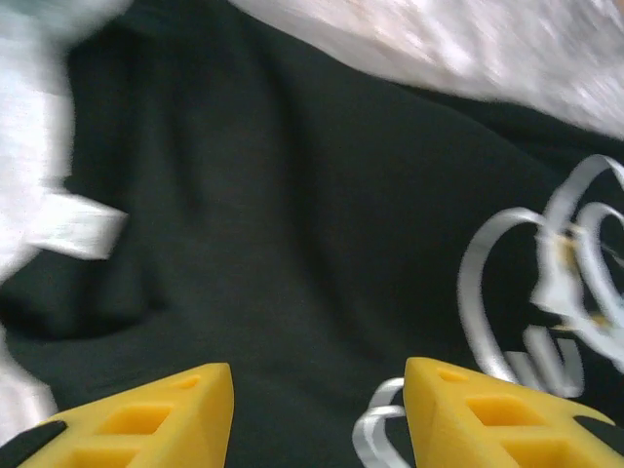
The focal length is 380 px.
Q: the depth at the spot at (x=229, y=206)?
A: Maybe 7.5 inches.
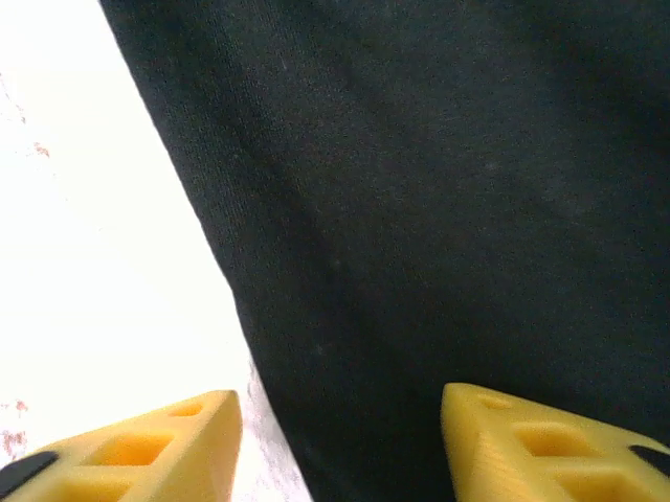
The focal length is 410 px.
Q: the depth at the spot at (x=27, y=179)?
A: Maybe 4.7 inches.
